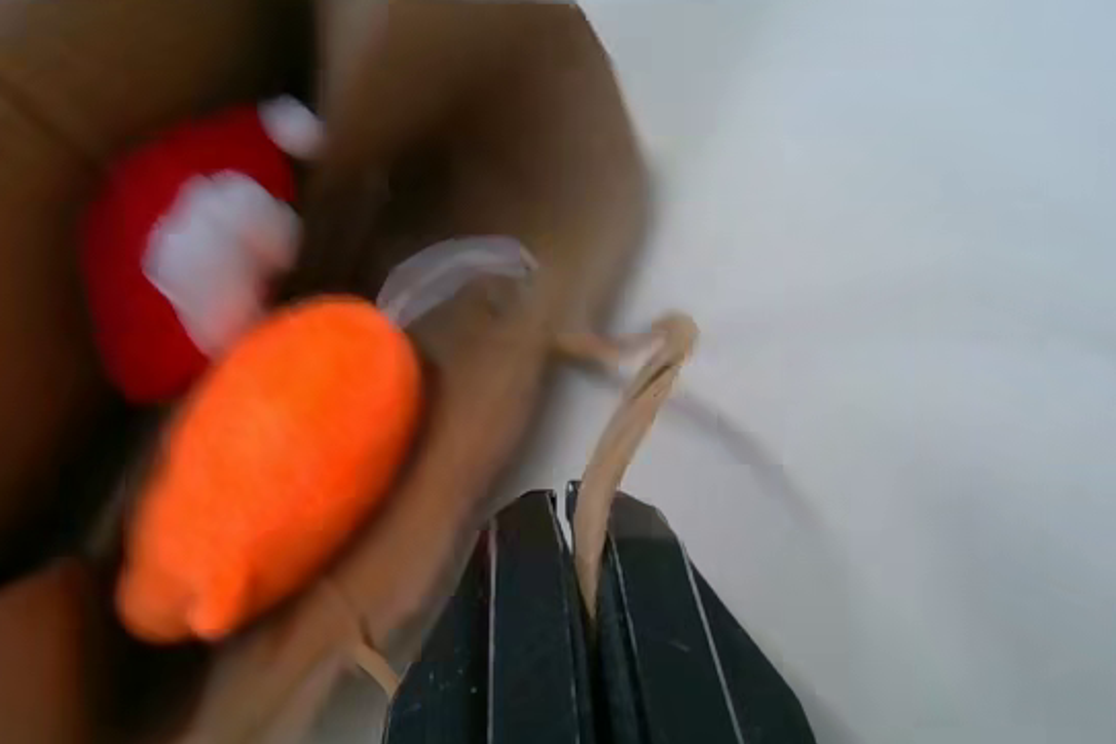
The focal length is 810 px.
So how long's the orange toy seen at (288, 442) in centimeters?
Roughly 9.0 centimetres.

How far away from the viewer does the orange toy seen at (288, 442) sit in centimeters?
Roughly 17.4 centimetres.

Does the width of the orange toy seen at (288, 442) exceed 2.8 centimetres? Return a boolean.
True

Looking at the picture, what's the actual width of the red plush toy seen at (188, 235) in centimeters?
Roughly 4.4 centimetres.

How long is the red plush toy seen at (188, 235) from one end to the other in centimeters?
Roughly 7.8 centimetres.

